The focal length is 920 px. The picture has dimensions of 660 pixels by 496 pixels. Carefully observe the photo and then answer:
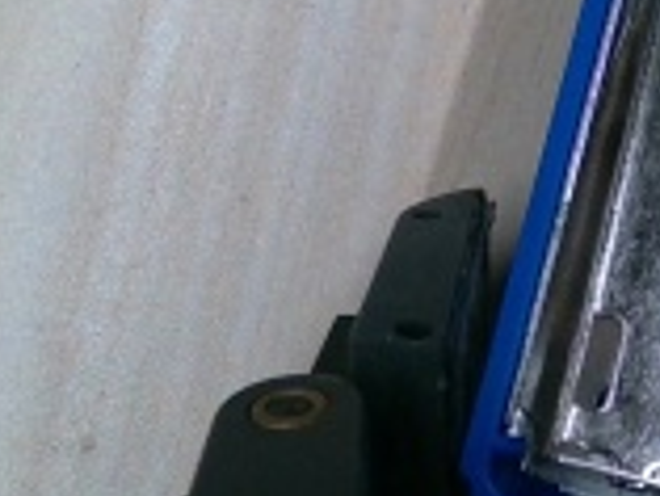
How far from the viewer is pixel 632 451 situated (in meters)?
0.073

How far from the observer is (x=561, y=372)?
0.251ft

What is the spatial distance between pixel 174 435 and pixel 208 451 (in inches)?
1.88

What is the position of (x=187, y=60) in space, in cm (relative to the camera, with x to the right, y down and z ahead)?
(-1.7, -2.4, 12.3)

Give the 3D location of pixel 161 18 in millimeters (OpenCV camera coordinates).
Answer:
(-20, -29, 125)

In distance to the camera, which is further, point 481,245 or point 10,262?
point 10,262

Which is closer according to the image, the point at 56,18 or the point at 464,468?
the point at 464,468

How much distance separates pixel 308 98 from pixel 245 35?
1.2cm

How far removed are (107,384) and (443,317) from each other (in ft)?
0.181

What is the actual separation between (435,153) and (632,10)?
0.039 metres

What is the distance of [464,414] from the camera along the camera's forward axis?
8.1 cm

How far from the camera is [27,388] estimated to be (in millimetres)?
120

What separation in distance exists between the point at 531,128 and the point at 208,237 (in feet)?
0.139

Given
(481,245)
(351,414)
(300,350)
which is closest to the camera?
(351,414)

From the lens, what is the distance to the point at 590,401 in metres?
0.075

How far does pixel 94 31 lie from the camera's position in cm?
12.6

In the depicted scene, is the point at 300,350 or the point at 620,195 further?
the point at 300,350

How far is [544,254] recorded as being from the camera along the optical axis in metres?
0.078

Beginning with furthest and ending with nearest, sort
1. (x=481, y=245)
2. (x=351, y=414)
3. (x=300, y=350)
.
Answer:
(x=300, y=350) → (x=481, y=245) → (x=351, y=414)

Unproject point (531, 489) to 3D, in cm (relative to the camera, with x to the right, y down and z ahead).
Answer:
(1.7, 2.1, 7.6)

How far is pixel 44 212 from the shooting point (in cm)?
12.3

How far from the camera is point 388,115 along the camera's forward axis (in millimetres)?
118
